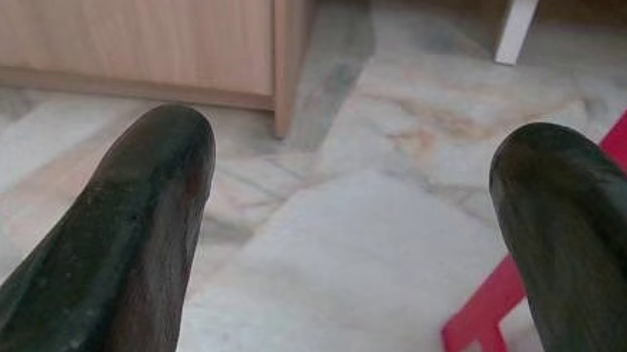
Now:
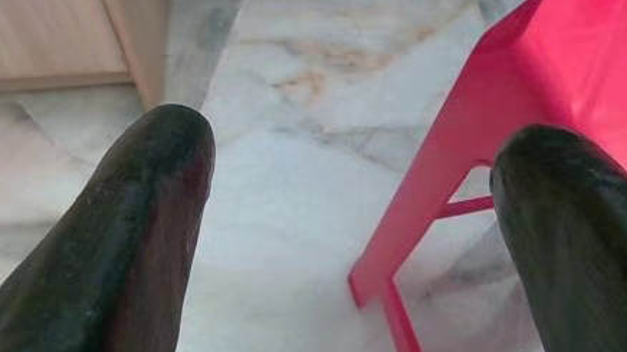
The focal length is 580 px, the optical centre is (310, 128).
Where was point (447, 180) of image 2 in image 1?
hidden
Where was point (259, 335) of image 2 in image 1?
[351, 343]
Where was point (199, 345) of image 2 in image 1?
[296, 340]
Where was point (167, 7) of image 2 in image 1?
[304, 56]
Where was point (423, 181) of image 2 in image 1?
hidden
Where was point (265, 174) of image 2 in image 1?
[372, 208]
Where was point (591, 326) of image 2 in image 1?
on the gripper
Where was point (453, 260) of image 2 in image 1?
hidden
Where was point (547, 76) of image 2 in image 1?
out of view
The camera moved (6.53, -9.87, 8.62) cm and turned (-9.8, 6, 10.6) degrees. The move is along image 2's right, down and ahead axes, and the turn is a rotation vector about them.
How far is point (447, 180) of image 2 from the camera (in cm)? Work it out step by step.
In image 1: hidden, so can't triangulate
Depth ≈ 37.2 cm
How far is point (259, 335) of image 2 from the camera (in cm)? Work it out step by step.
In image 1: (351, 343)
Lens distortion: small
Without the rotation = (351, 343) rotated by (9.8, -6, -10.6) degrees = (318, 231)
Parallax in y = 231 − 335 = -104 px
Pixels from centre = 231 − 128 = 103 px
Depth = (focal length × move down − pixels from centre × move ahead) ÷ parallax = (580 × (-9.87) − 103 × 8.62) ÷ (-104) = (-5724.6 − 887.86) ÷ (-104) = -6612.46 ÷ (-104) = 63.6 cm
